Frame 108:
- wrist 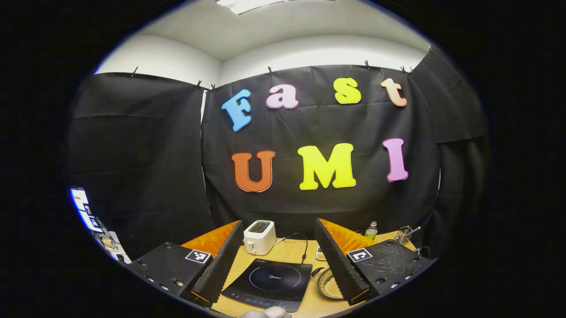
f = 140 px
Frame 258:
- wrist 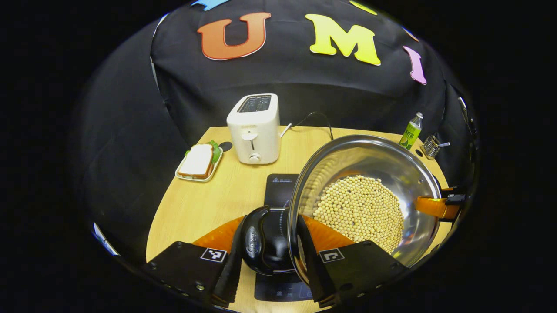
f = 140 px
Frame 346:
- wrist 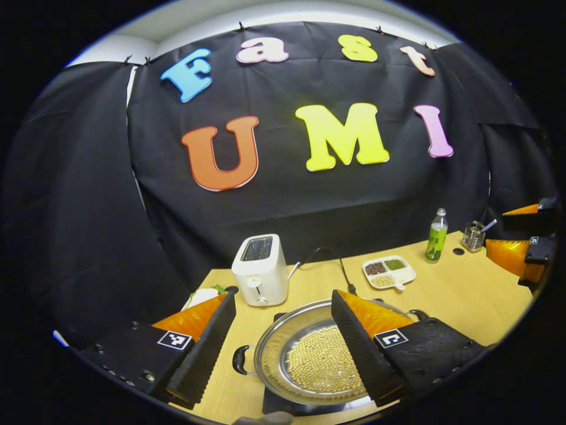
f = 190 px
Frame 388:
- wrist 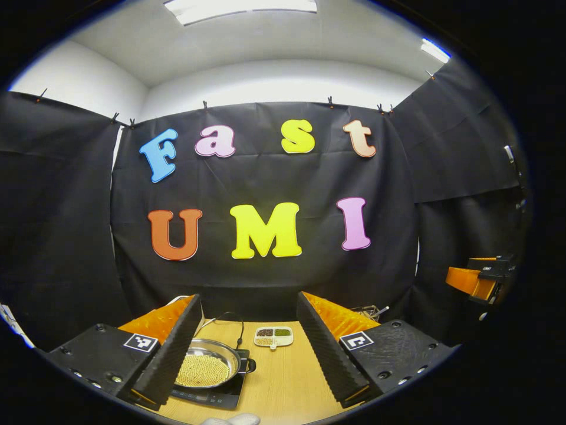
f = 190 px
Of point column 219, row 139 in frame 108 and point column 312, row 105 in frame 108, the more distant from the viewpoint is point column 219, row 139 in frame 108.
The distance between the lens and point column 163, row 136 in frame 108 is 0.679 metres.
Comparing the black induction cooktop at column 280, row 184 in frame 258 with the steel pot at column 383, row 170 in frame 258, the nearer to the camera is the steel pot.
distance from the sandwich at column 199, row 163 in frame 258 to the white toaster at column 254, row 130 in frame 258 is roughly 0.184 metres
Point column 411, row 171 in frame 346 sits 0.625 metres from the camera.
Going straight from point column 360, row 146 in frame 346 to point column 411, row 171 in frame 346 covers 0.258 metres.
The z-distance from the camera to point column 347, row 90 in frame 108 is 0.746 metres.
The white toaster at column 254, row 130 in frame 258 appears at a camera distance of 0.293 metres.
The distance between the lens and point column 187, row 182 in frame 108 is 0.800 metres.
